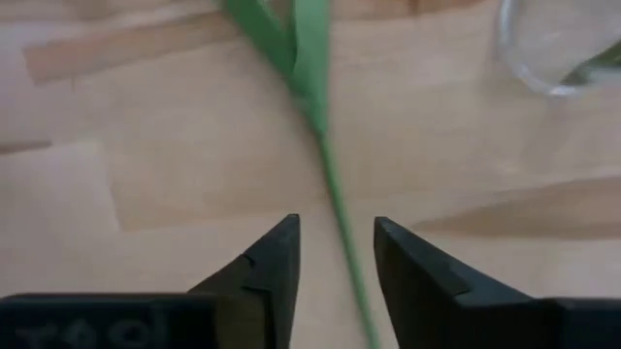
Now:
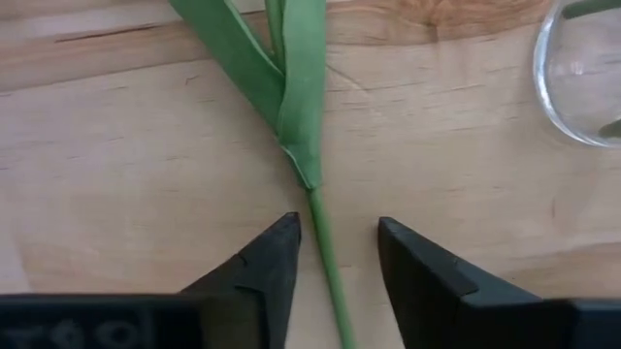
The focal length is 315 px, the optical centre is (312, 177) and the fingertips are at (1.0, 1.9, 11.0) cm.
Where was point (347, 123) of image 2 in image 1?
[349, 81]
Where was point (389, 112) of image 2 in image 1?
[380, 71]
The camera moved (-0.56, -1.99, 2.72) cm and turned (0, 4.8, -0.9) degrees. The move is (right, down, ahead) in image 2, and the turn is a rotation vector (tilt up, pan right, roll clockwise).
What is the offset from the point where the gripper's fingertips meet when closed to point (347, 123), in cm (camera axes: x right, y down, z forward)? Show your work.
Same point in image 1: (349, 81)
Lens distortion: small
With the camera's turn undone = (349, 81) rotated by (0, -4.8, 0.9) degrees = (324, 82)
Disparity in y = 82 - 123 = -41 px
Pixels from centre = 82 - 177 = -95 px
Depth = (focal length · move down - pixels from centre · move ahead) / disparity = (315 · (-1.99) - (-95) · 2.72) / (-41) = (-626.85 - (-258.4)) / (-41) = -368.45 / (-41) = 9.0 cm
Right of the camera = (x - centre x) · depth / focal length = (347 - 312) · 9.0 / 315 = 1.0 cm
Down from the camera = (y - centre y) · depth / focal length = (123 - 177) · 9.0 / 315 = -1.5 cm
From the fingertips = (right, down, depth) - fingertips = (1.0, -1.5, 9.0) - (1.0, 1.9, 11.0) = (0.0, -3.4, -2.0) cm
Between the fingers? no
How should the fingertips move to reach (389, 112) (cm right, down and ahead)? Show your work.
Same point in image 1: (380, 71)
Lens distortion: small
With the camera's turn undone = (380, 71) rotated by (0, -4.8, 0.9) degrees = (354, 73)
Disparity in y = 73 - 112 = -39 px
Pixels from centre = 73 - 177 = -104 px
Depth = (focal length · move down - pixels from centre · move ahead) / disparity = (315 · (-1.99) - (-104) · 2.72) / (-39) = (-626.85 - (-282.88)) / (-39) = -343.97 / (-39) = 8.8 cm
Right of the camera = (x - centre x) · depth / focal length = (389 - 312) · 8.8 / 315 = 2.2 cm
Down from the camera = (y - centre y) · depth / focal length = (112 - 177) · 8.8 / 315 = -1.8 cm
From the fingertips = (right, down, depth) - fingertips = (2.2, -1.8, 8.8) - (1.0, 1.9, 11.0) = (1.2, -3.7, -2.2) cm
Between the fingers? no
